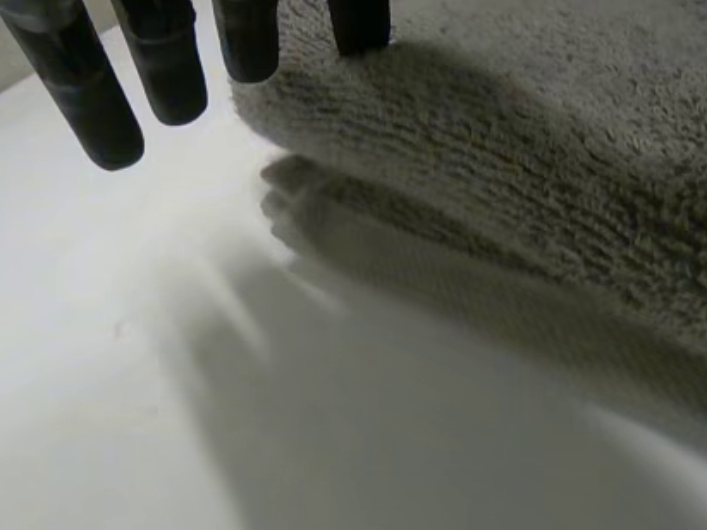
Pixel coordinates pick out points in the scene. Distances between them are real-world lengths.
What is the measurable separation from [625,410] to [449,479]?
0.120ft

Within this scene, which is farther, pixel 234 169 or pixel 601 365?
pixel 234 169

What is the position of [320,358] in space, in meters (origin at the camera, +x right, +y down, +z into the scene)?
(-0.008, 0.024, 0.174)

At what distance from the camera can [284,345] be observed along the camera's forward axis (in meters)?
0.184

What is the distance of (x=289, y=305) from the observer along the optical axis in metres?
0.197

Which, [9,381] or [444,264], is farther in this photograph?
[9,381]

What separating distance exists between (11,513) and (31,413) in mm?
38

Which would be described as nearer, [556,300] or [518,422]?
[518,422]

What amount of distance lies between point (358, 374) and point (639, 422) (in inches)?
2.62

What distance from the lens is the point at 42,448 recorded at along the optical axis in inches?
7.56

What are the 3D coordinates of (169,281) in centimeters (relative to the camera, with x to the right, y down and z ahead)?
(-6.3, 0.6, 23.5)

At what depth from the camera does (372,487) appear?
13.7 centimetres

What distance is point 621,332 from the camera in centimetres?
14.2

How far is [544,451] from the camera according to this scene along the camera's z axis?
0.127 meters

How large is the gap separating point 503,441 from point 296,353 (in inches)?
2.59

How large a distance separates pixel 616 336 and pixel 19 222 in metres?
0.297

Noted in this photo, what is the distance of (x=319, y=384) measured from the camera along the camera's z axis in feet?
0.547

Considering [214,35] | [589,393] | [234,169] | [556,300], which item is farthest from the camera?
[214,35]

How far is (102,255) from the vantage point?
273mm

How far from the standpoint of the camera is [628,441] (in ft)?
0.399

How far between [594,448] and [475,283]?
0.059m

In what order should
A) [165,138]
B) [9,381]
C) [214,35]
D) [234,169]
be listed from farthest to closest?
[214,35] → [165,138] → [234,169] → [9,381]

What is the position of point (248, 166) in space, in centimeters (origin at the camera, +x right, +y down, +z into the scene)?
(-4.3, -4.0, 28.2)
